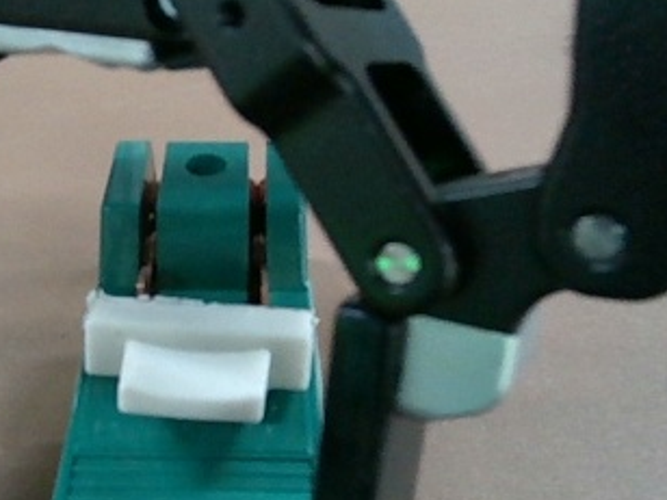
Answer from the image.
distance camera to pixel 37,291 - 21.4 cm
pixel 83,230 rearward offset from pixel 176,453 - 10.2 cm
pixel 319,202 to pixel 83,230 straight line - 16.0 cm
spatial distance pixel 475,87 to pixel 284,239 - 18.3 cm
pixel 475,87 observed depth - 32.7 cm
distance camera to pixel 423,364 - 9.8 cm
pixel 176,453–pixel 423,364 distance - 5.5 cm
